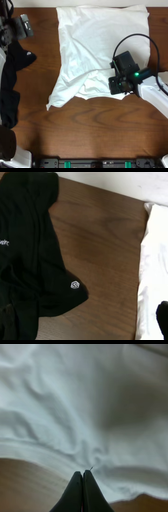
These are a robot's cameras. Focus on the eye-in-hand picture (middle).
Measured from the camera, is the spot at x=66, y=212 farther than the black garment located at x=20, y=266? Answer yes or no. Yes
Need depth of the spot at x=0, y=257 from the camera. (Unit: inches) 13.1
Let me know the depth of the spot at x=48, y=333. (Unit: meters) 0.316
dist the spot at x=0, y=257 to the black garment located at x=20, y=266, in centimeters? 5.3
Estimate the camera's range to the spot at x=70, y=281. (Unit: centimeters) 33.6
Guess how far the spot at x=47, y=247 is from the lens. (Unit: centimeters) 34.8
